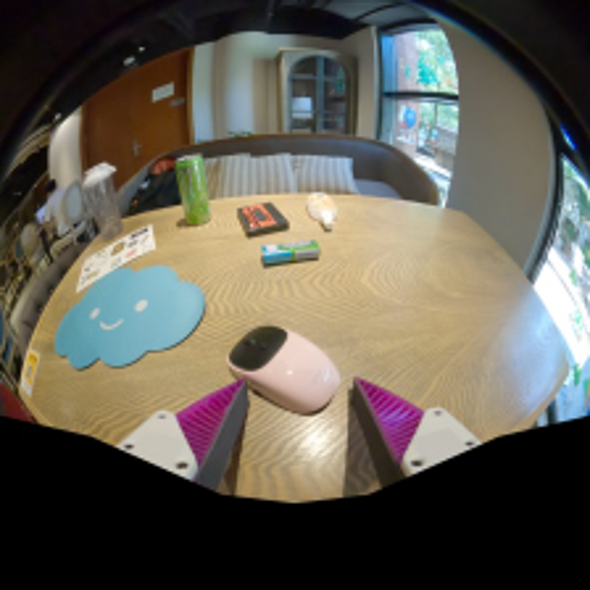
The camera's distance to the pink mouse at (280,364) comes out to 7.2 inches.
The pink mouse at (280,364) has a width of 2.4 inches.
